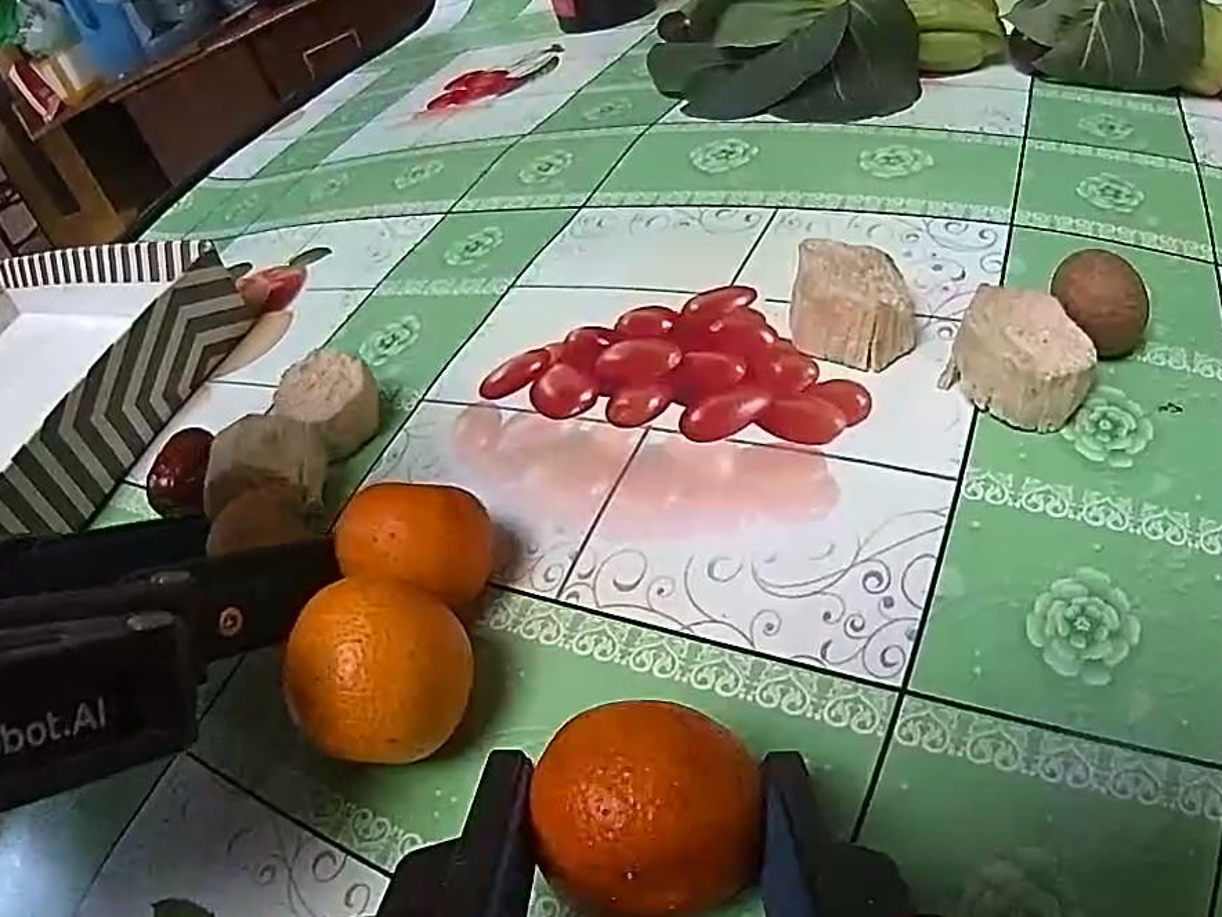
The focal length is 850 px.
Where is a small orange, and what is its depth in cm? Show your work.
Location: (402, 533)
Edge pixels: (340, 511), (493, 560)
Size in the image = √((493 - 340)² + (560 - 511)²) = 161 px
True size ≈ 3.1 cm
Depth = focal length × true size / size in the image = 850 × 3.1 / 161 = 16.4 cm
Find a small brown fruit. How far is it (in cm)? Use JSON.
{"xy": [1109, 302], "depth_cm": 15.3}
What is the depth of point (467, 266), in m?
0.260
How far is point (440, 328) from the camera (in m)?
0.240
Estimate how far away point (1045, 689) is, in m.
0.127
